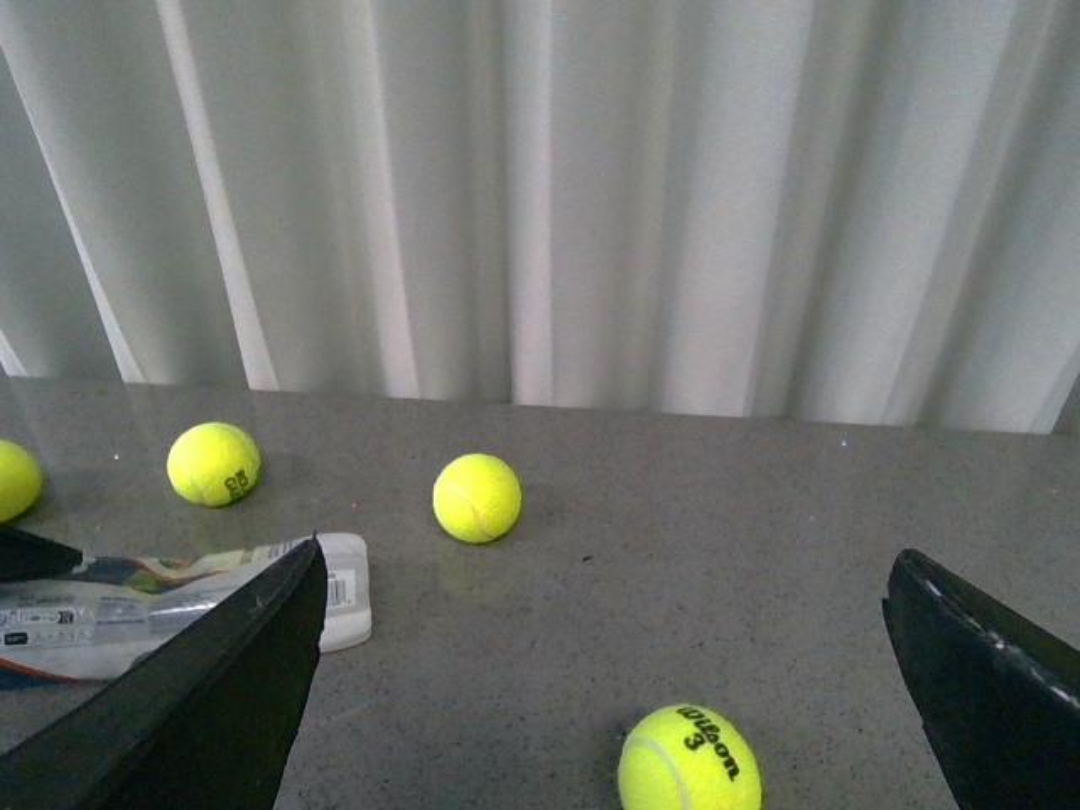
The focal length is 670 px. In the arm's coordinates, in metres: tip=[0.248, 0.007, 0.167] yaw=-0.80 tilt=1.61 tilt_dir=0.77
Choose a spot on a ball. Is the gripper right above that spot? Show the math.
Ball: at (687, 760)
Going straight down, the gripper lands: below the picture
Gap right in the picture ≈ 0.053 m
Gap up in the picture ≈ 0.119 m
Picture right, in the arm's axes = (cos(yaw), sin(yaw)) = (cos(-0.80), sin(-0.80)) = (0.697, -0.717)
Picture up, in the arm's axes = (-sin(yaw), cos(yaw)) = (0.717, 0.697)
Move = gap right × picture right + gap up × picture up = 0.053 × (0.697, -0.717) + 0.119 × (0.717, 0.697) = (0.122, 0.045) m
Goal = tip + move = (0.248, 0.007) + (0.122, 0.045) = (0.370, 0.052) m
Distance to move = √(0.122² + 0.045²) = 0.130 m
Lined up (within 0.02 m)? 0.130 ≥ 0.02, so no
